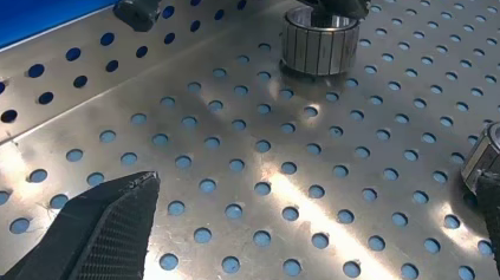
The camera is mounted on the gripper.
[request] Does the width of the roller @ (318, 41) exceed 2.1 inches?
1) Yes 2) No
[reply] 2
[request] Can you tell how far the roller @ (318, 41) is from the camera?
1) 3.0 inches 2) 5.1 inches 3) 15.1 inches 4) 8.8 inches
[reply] 4
